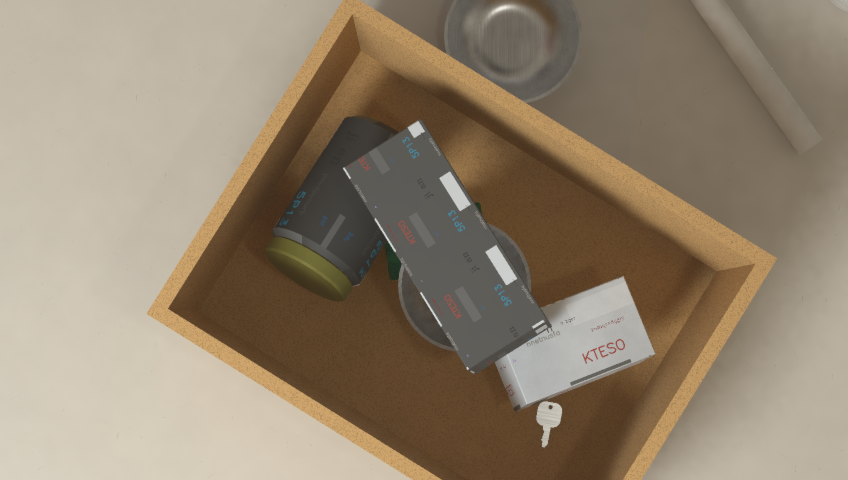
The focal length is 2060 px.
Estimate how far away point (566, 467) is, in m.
1.839
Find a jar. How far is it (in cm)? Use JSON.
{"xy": [331, 218], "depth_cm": 173.0}
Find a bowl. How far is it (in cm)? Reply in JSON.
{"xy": [516, 42], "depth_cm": 185.4}
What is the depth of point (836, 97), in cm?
185.6
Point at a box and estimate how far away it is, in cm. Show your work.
Position in the image: (577, 345)
Endpoints: (499, 371), (639, 316)
Size in the image = √((639 − 499)² + (371 − 316)²) = 150 px
Physical size ≈ 12.6 cm
Depth = focal length × physical size ÷ size in the image = 2060 × 12.6 ÷ 150 = 173.0 cm
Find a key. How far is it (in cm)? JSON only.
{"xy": [548, 418], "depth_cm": 183.8}
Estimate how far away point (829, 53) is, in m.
1.858
